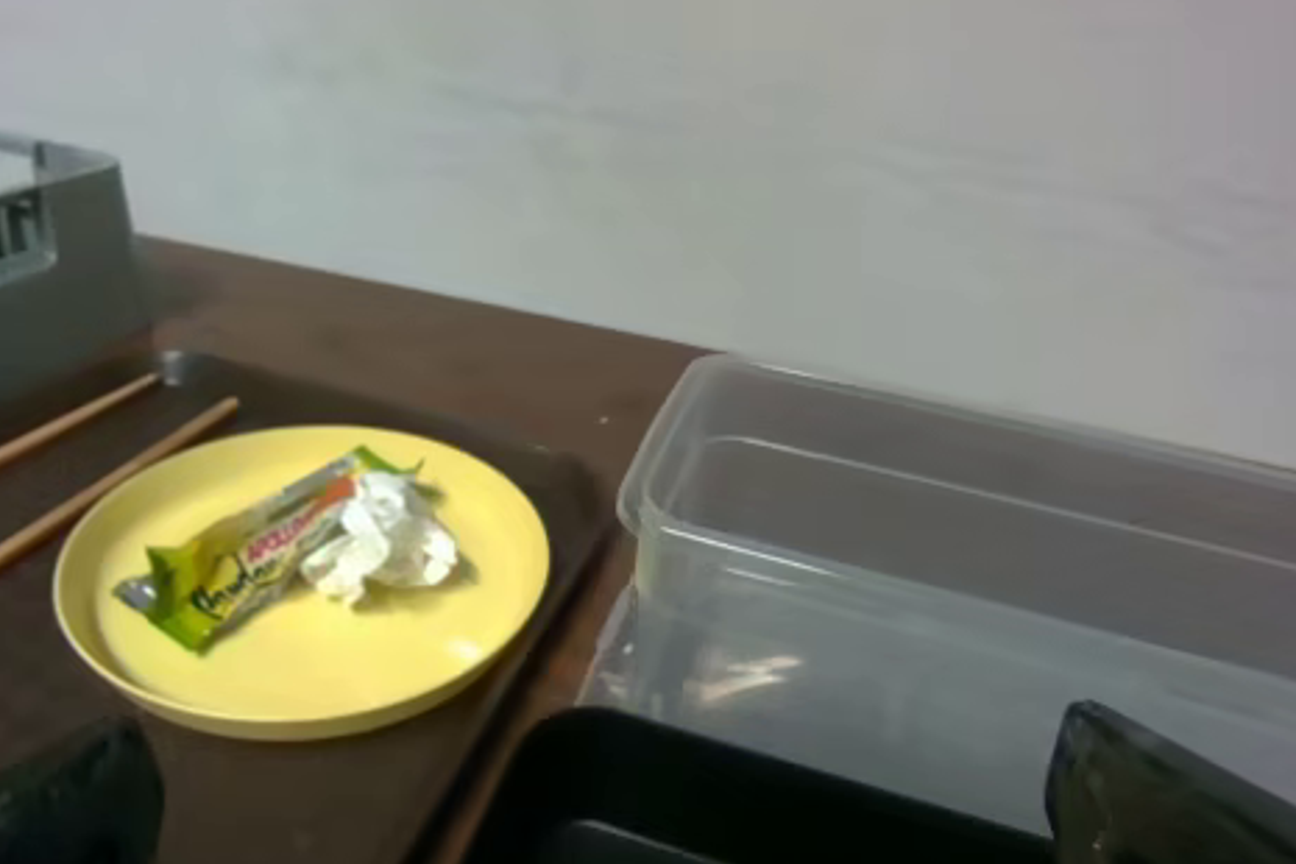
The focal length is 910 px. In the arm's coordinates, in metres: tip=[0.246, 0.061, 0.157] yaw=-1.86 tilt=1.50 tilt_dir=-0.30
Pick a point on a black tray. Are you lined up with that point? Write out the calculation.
Black tray: pixel (670, 848)
Going straight down, the gripper lands: below the picture
Error right in the picture ≈ 0.037 m
Error up in the picture ≈ 0.120 m
Picture right, in the arm's axes = (cos(yaw), sin(yaw)) = (cos(-1.86), sin(-1.86)) = (-0.285, -0.958)
Picture up, in the arm's axes = (-sin(yaw), cos(yaw)) = (0.958, -0.285)
Move = error right · picture right + error up · picture up = 0.037 · (-0.285, -0.958) + 0.120 · (0.958, -0.285) = (0.104, -0.070) m
Target = tip + move = (0.246, 0.061) + (0.104, -0.070) = (0.350, -0.009) m
Length of the move = √(0.104² + (-0.070)²) = 0.125 m
Lined up (within 0.02 m)? 0.125 ≥ 0.02, so no
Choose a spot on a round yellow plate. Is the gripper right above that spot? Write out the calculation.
Round yellow plate: pixel (330, 670)
Going straight down, the gripper lands: below the picture
Error right in the picture ≈ -0.083 m
Error up in the picture ≈ 0.183 m
Picture right, in the arm's axes = (cos(yaw), sin(yaw)) = (cos(-1.86), sin(-1.86)) = (-0.285, -0.958)
Picture up, in the arm's axes = (-sin(yaw), cos(yaw)) = (0.958, -0.285)
Move = error right · picture right + error up · picture up = -0.083 · (-0.285, -0.958) + 0.183 · (0.958, -0.285) = (0.199, 0.027) m
Target = tip + move = (0.246, 0.061) + (0.199, 0.027) = (0.445, 0.088) m
Length of the move = √(0.199² + 0.027²) = 0.201 m
Lined up (within 0.02 m)? 0.201 ≥ 0.02, so no
